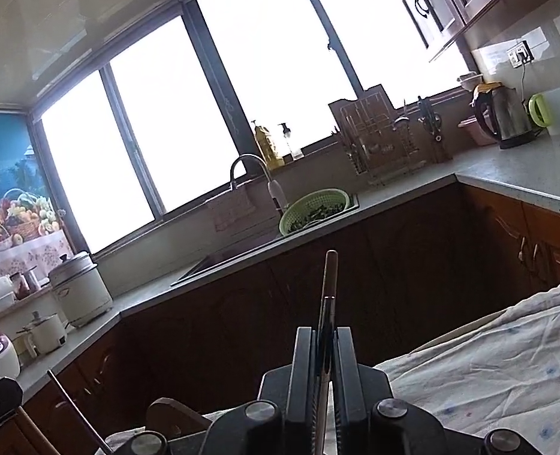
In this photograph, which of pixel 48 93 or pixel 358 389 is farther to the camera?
pixel 48 93

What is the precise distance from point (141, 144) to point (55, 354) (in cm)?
136.6

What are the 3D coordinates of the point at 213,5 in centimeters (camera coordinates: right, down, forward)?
(-42.4, -130.6, 187.8)

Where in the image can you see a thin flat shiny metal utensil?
(330,299)

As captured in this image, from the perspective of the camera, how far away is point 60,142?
2.197 meters

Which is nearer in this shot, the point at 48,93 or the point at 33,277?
the point at 33,277

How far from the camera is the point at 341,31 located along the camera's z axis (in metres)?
1.795

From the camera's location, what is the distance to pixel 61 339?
4.249 feet

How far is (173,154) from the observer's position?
2.092 m

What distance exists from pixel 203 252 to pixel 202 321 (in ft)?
1.992

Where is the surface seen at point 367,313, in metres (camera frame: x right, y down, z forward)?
(0.309, 0.306, 1.260)

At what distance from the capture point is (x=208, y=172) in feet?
6.803

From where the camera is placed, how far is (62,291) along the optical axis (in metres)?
1.501

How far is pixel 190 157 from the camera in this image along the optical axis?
2.077 m

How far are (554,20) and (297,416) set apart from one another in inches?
55.41

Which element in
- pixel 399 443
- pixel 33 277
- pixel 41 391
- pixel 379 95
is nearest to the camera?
pixel 399 443

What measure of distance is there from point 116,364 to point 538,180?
151.3cm

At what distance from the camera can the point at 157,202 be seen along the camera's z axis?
7.021 ft
